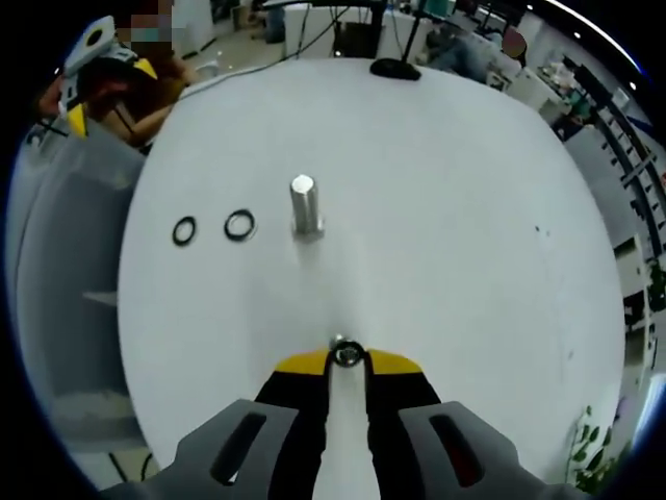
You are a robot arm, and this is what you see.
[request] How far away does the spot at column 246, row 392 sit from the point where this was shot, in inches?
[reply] 5.9 inches
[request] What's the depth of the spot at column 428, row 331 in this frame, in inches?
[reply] 7.1 inches
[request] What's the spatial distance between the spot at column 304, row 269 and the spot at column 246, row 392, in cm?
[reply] 12.2 centimetres
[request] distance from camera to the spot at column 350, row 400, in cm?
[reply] 15.5 centimetres
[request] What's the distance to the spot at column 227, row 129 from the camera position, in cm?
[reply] 24.8 centimetres
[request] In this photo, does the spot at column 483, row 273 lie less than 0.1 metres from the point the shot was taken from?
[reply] no
